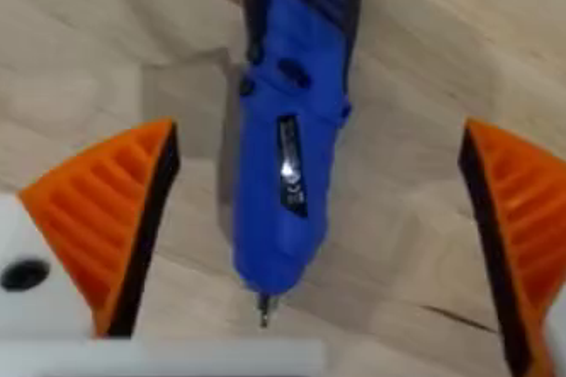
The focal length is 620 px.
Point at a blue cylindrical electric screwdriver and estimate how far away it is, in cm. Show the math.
Position in the image: (296, 94)
Endpoints: (241, 87), (348, 94)
Size in the image = √((348 - 241)² + (94 - 87)²) = 107 px
Actual size ≈ 4.9 cm
Distance = focal length × actual size / size in the image = 620 × 4.9 / 107 = 28.4 cm
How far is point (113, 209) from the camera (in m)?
0.170
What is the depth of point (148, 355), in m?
0.112
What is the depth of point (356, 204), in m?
0.343
